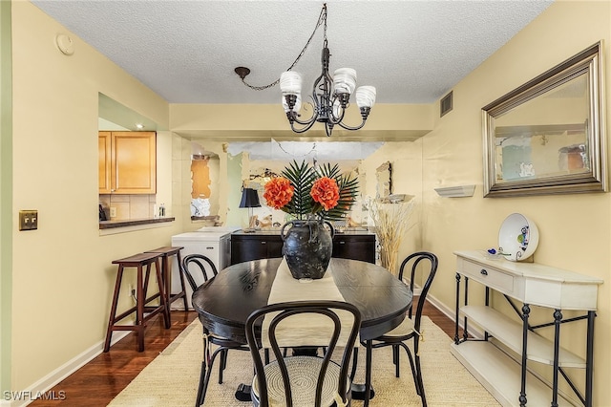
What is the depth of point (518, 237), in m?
2.049
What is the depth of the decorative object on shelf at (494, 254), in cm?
214.1
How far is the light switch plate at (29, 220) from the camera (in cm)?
181.2
